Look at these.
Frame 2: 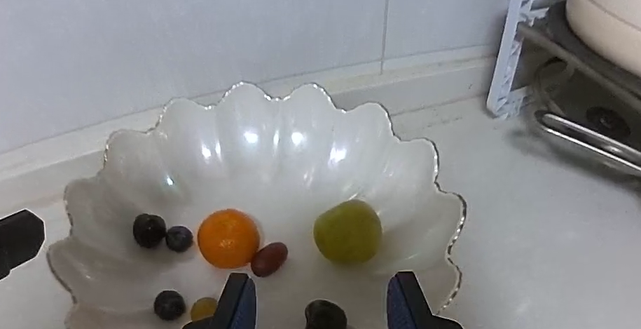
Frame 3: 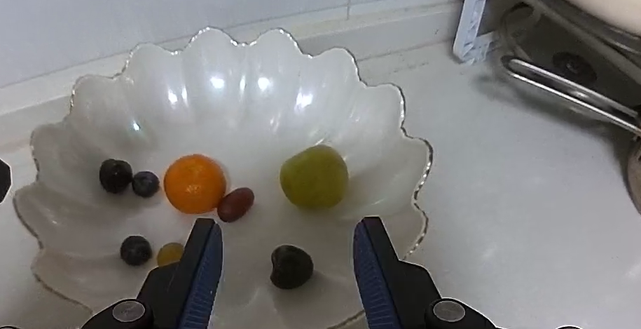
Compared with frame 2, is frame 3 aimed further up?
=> no
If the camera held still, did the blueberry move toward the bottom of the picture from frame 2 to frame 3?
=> no
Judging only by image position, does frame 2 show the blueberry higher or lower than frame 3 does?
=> lower
